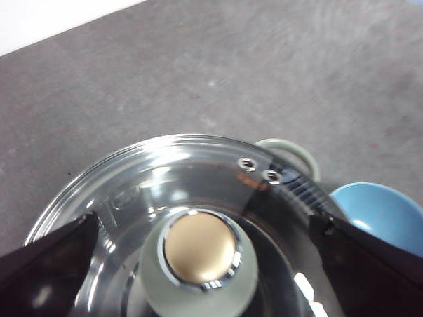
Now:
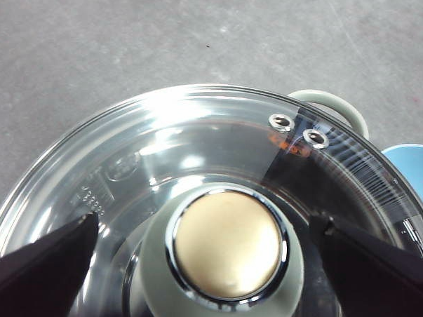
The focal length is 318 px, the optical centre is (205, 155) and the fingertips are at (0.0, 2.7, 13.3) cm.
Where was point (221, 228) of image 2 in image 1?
[196, 237]
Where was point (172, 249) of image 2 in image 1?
[162, 250]
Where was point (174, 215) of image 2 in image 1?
[164, 228]
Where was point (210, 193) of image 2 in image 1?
[189, 213]
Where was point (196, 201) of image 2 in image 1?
[179, 219]
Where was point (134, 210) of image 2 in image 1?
[132, 233]
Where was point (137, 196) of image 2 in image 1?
[137, 221]
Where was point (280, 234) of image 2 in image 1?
[236, 241]
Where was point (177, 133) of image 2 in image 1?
[169, 171]
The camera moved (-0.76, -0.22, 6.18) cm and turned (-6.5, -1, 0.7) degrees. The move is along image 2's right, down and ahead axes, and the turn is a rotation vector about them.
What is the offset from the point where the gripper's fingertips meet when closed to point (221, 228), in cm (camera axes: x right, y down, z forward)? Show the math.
Same point in image 1: (196, 237)
Lens distortion: small
Without the rotation = (196, 237) rotated by (6.5, 1, -0.7) degrees = (202, 200)
Disparity in y = 200 − 228 = -28 px
Pixels from centre = 200 − 155 = 45 px
Depth = (focal length × move down − pixels from centre × move ahead) ÷ disparity = (318 × (-0.22) − 45 × 6.18) ÷ (-28) = (-69.96 − 278.1) ÷ (-28) = -348.06 ÷ (-28) = 12.4 cm
Right of the camera = (x − centre x) × depth ÷ focal length = (221 − 205) × 12.4 ÷ 318 = 0.6 cm
Down from the camera = (y − centre y) × depth ÷ focal length = (228 − 155) × 12.4 ÷ 318 = 2.8 cm
From the fingertips = (right, down, depth) − fingertips = (0.6, 2.8, 12.4) − (0.0, 2.7, 13.3) = (0.6, 0.1, -0.9) cm
Would closing now pinch that exact spot? yes
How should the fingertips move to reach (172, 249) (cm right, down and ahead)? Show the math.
Same point in image 1: (162, 250)
Lens distortion: small
Without the rotation = (162, 250) rotated by (6.5, 1, -0.7) degrees = (170, 212)
Disparity in y = 212 − 249 = -37 px
Pixels from centre = 212 − 155 = 57 px
Depth = (focal length × move down − pixels from centre × move ahead) ÷ disparity = (318 × (-0.22) − 57 × 6.18) ÷ (-37) = (-69.96 − 352.26) ÷ (-37) = -422.22 ÷ (-37) = 11.4 cm
Right of the camera = (x − centre x) × depth ÷ focal length = (172 − 205) × 11.4 ÷ 318 = -1.2 cm
Down from the camera = (y − centre y) × depth ÷ focal length = (249 − 155) × 11.4 ÷ 318 = 3.4 cm
From the fingertips = (right, down, depth) − fingertips = (-1.2, 3.4, 11.4) − (0.0, 2.7, 13.3) = (-1.2, 0.7, -1.9) cm
Would closing now pinch that exact spot? yes
